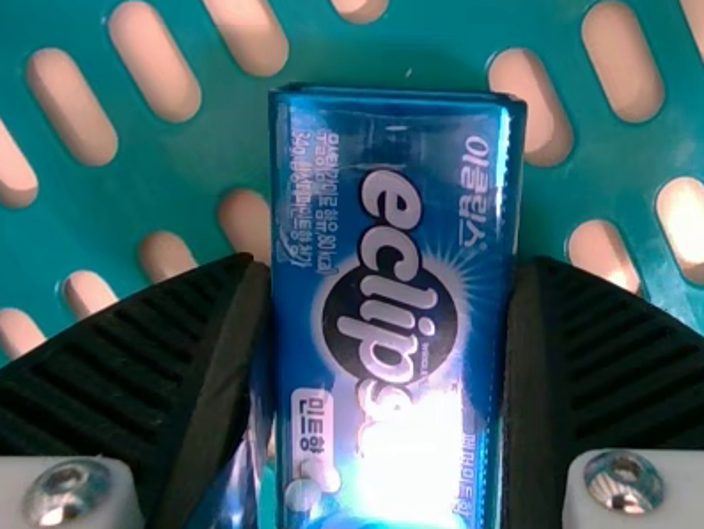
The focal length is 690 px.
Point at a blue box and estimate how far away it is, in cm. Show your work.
Location: (396, 185)
Opposite edges: (275, 311), (504, 321)
Size in pixels = sqrt((504 - 275)^2 + (321 - 311)^2) = 229 px
Physical size: about 3.7 cm
Depth = focal length * physical size / size in pixels = 690 * 3.7 / 229 = 11.1 cm
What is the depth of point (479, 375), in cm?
11.2
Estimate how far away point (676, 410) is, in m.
0.08
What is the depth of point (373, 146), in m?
0.10
